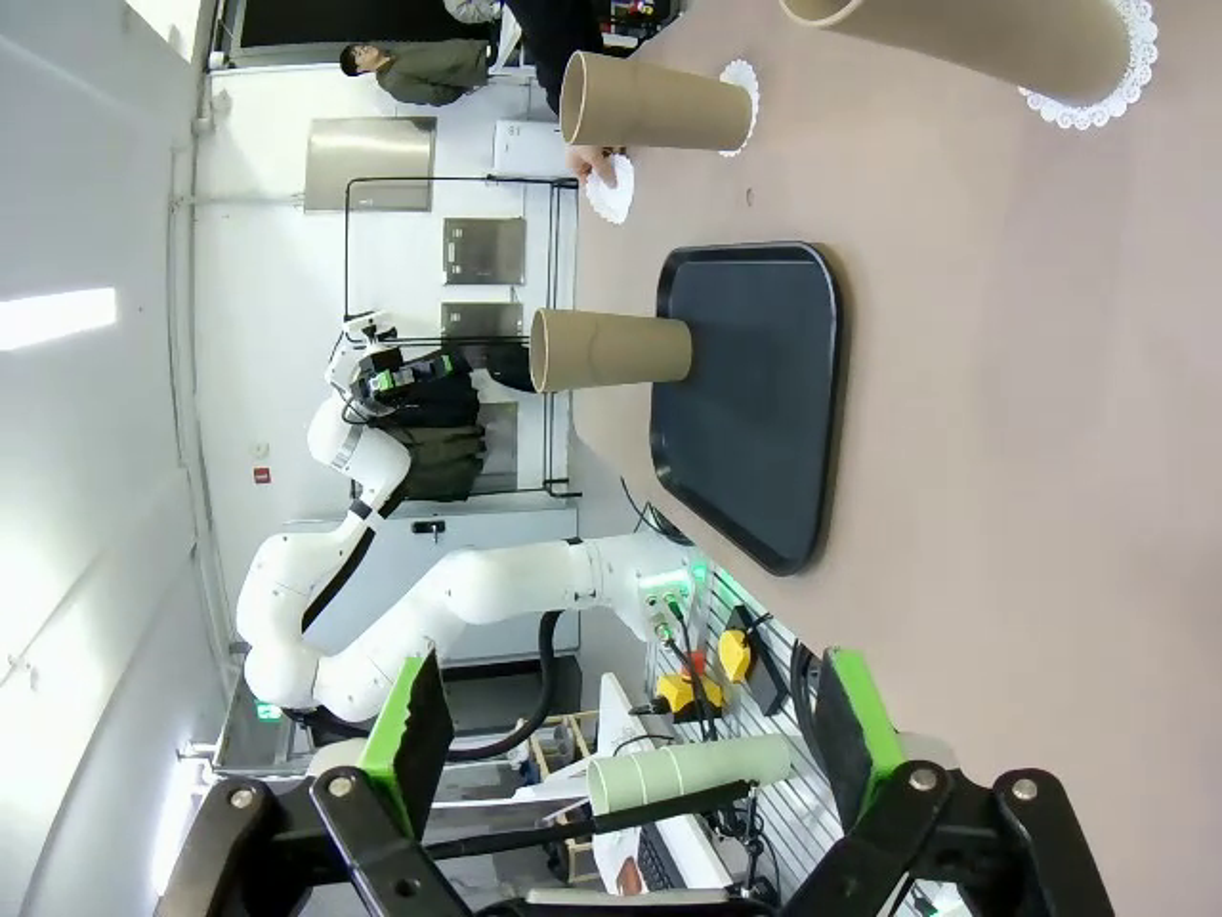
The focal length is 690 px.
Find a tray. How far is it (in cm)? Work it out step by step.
Location: (755, 402)
Edge pixels: (740, 549), (756, 243)
Size in the image = √((756 - 740)² + (549 - 243)²) = 306 px
Real size ≈ 26.5 cm
Distance = focal length × real size / size in the image = 690 × 26.5 / 306 = 59.8 cm
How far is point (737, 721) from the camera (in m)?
0.972
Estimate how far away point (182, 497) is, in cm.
353.3
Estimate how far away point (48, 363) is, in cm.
198.2
